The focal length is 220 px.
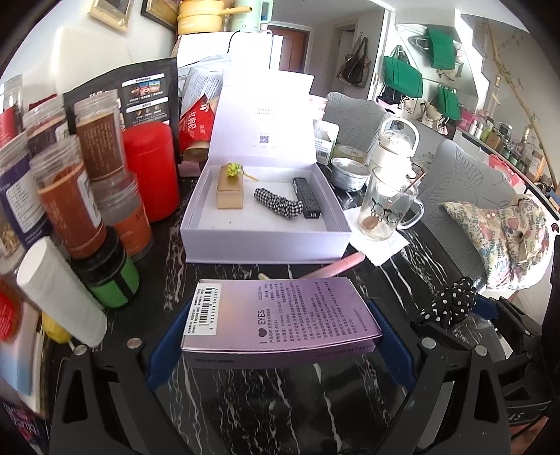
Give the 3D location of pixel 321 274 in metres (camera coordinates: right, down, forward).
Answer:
(0.056, 0.049, 0.277)

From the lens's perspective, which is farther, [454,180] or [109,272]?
[454,180]

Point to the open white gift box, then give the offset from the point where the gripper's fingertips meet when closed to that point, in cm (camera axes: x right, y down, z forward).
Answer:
(266, 242), offset (-1.5, -2.8, 13.5)

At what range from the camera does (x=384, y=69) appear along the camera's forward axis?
132.1 cm

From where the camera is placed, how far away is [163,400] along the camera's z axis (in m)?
0.143

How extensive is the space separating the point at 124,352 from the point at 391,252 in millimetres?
378

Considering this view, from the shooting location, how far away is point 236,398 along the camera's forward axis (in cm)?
16.2

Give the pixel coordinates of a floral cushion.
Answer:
(500, 238)

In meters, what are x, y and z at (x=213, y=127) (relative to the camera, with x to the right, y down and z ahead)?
(-0.141, -0.234, 0.405)

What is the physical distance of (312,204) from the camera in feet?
1.226

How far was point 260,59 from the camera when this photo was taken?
783 millimetres

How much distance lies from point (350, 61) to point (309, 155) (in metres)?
2.191

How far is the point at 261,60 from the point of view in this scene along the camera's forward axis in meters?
0.790

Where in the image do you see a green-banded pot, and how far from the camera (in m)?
[112,277], 0.179 m

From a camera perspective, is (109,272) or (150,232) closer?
(109,272)

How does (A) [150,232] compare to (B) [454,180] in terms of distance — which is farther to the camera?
(B) [454,180]

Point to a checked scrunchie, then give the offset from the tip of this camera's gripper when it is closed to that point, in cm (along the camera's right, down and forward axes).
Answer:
(278,203), offset (0.0, -9.0, 22.6)

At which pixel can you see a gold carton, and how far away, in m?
(229, 193), 0.340 m

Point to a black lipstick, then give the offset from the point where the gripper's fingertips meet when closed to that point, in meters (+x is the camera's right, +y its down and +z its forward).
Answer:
(307, 196), offset (0.054, -0.109, 0.259)

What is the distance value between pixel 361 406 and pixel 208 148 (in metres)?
0.497

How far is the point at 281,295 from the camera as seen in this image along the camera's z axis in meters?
0.108

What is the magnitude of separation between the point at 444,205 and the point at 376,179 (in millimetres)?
338

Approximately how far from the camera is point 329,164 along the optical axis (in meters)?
0.580
